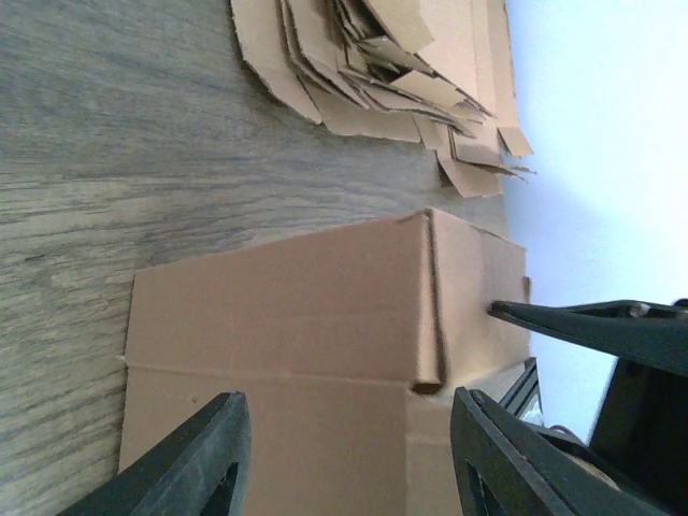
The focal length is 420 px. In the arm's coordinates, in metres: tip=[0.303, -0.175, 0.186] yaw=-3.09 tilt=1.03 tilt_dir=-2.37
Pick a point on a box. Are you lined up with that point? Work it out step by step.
Box: at (342, 328)
Spot straight below the gripper: (71, 373)
Offset right in the image ≈ 0.021 m
Offset up in the image ≈ 0.020 m
Image right, in the arm's axes = (cos(yaw), sin(yaw)) = (cos(-3.09), sin(-3.09)) = (-0.999, -0.052)
Image up, in the arm's axes = (-sin(yaw), cos(yaw)) = (0.052, -0.999)
Move = offset right · image right + offset up · image up = 0.021 · (-0.999, -0.052) + 0.020 · (0.052, -0.999) = (-0.020, -0.021) m
Target = tip + move = (0.303, -0.175) + (-0.020, -0.021) = (0.283, -0.196) m
Length of the move = √((-0.020)² + (-0.021)²) = 0.029 m
Lined up (within 0.02 m)? 0.029 ≥ 0.02, so no
